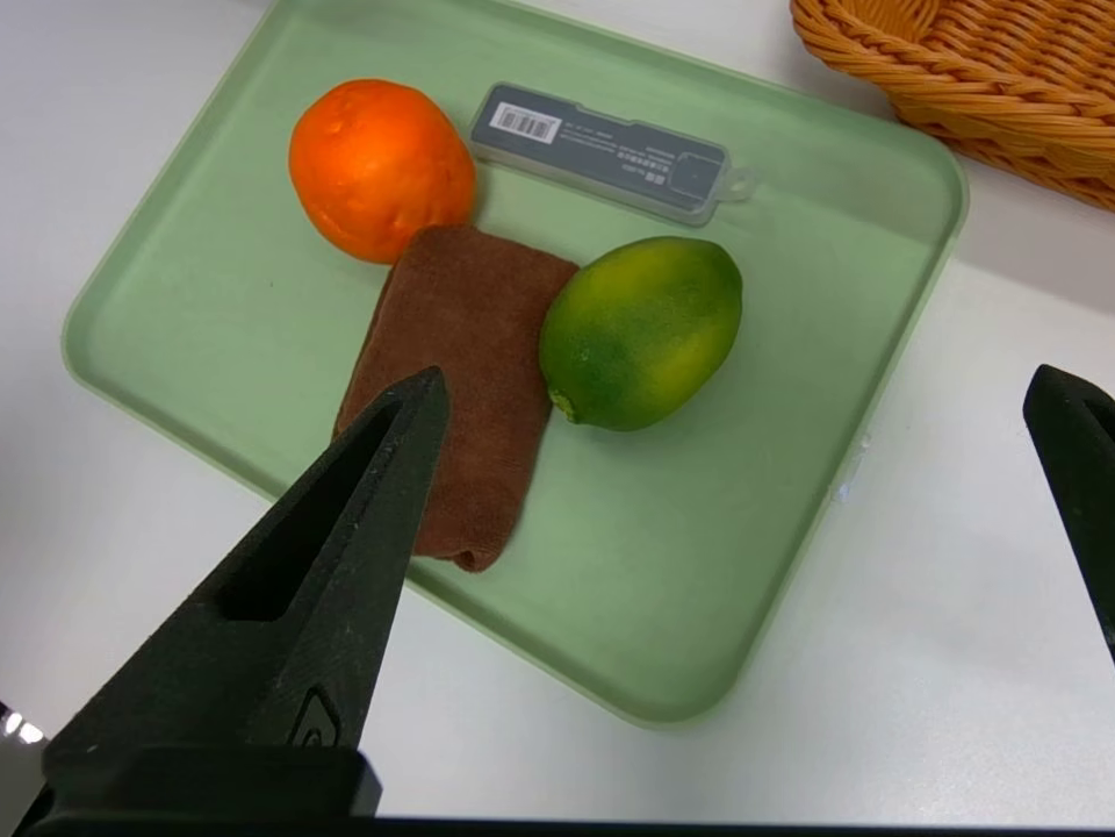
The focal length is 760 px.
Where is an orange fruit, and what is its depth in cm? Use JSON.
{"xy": [376, 158], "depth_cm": 30.0}
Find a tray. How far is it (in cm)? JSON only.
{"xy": [216, 323], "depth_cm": 37.6}
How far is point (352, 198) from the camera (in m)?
0.302
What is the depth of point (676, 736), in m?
0.289
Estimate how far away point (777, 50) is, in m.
0.361
